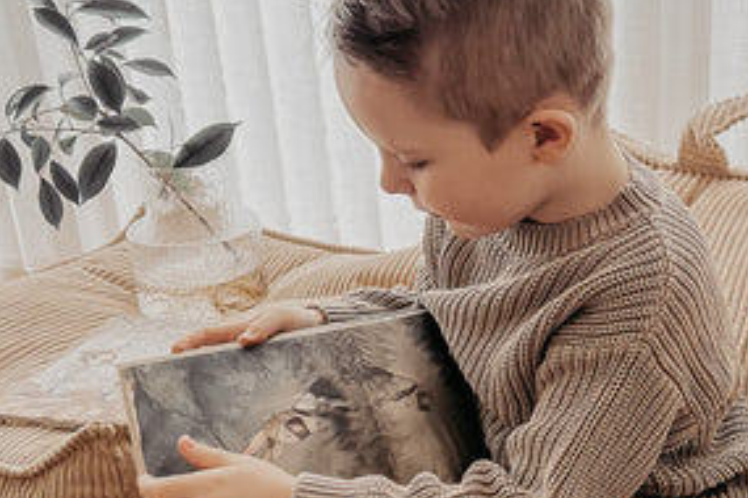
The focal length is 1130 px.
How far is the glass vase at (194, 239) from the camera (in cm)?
144.8
